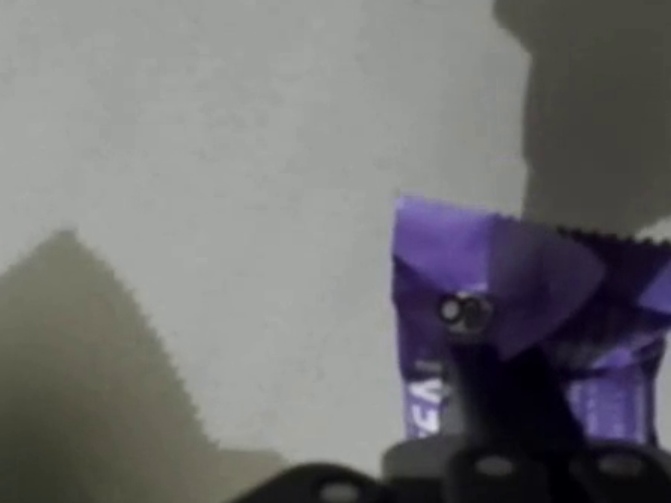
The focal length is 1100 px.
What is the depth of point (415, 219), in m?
0.17
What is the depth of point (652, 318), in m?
0.17
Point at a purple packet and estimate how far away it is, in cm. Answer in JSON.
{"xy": [516, 285], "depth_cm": 16.7}
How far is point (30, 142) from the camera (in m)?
0.19
